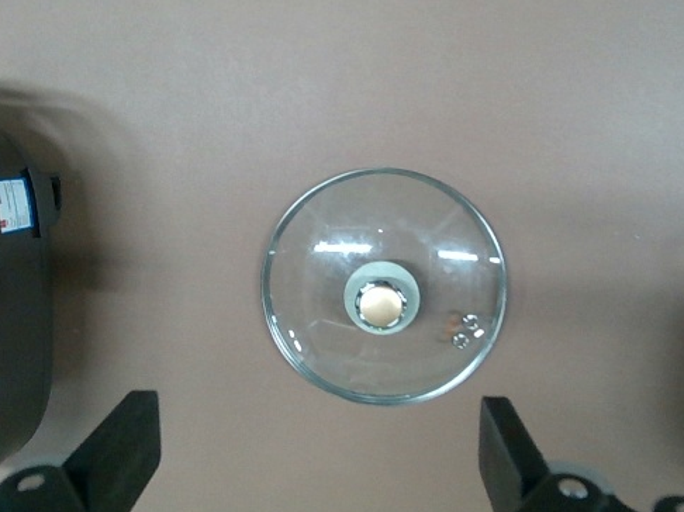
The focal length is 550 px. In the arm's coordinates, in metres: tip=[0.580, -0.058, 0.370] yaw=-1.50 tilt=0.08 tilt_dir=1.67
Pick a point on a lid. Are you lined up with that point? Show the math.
Lid: at (386, 270)
Spot straight below the gripper: (377, 248)
Offset right in the image ≈ 0.010 m
Offset up in the image ≈ -0.017 m
Image right, in the arm's axes = (cos(yaw), sin(yaw)) = (cos(-1.50), sin(-1.50)) = (0.071, -0.997)
Image up, in the arm's axes = (-sin(yaw), cos(yaw)) = (0.997, 0.071)
Move = offset right × image right + offset up × image up = 0.010 × (0.071, -0.997) + (-0.017) × (0.997, 0.071) = (-0.016, -0.011) m
Goal = tip + move = (0.580, -0.058) + (-0.016, -0.011) = (0.564, -0.069) m
Length of the move = √((-0.016)² + (-0.011)²) = 0.019 m
Lined up (within 0.02 m)? 0.019 < 0.02, so yes
